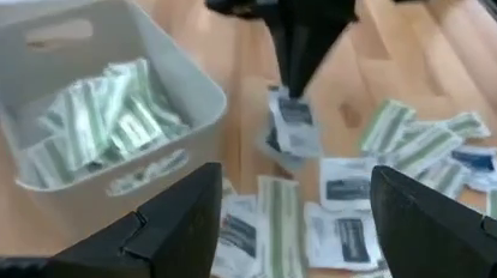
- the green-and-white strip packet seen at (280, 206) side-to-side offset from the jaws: 0.001 m to the left
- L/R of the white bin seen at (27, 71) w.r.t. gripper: left
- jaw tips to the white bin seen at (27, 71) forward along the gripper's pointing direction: 0.248 m
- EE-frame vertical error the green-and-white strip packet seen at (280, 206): 0.110 m down
